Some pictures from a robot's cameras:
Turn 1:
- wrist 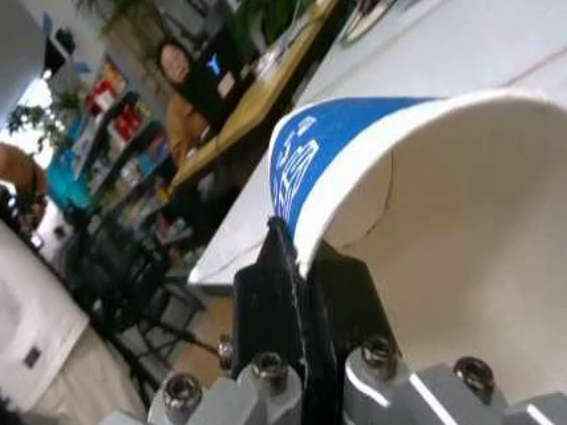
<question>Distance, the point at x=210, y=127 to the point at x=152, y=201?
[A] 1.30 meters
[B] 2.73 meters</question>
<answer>[A]</answer>
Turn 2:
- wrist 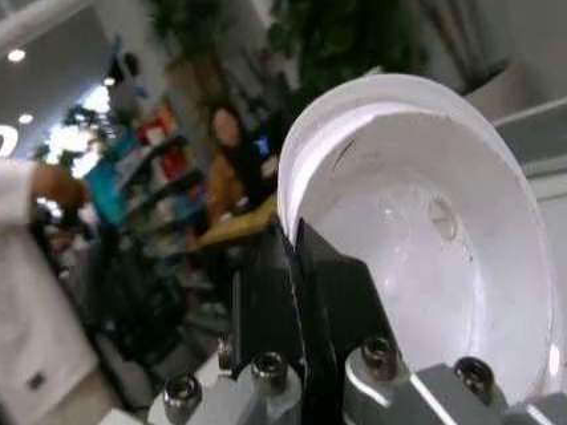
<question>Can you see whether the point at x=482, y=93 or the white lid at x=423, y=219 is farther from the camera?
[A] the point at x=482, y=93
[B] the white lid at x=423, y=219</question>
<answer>[A]</answer>
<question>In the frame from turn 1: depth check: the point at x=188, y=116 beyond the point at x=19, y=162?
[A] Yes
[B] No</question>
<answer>[A]</answer>
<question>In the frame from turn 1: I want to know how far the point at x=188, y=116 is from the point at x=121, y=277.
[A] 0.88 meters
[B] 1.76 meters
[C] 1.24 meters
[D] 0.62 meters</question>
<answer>[C]</answer>
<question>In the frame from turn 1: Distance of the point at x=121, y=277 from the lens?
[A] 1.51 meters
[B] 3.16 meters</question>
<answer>[B]</answer>
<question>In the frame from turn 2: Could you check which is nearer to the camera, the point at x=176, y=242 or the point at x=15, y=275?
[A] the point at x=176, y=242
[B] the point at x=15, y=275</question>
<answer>[B]</answer>
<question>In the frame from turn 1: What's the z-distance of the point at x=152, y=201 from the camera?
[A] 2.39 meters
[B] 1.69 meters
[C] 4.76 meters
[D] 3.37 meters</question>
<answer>[D]</answer>
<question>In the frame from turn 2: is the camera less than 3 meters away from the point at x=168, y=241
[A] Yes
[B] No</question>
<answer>[B]</answer>
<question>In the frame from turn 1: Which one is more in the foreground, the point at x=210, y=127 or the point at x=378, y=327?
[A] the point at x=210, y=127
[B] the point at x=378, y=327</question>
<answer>[B]</answer>
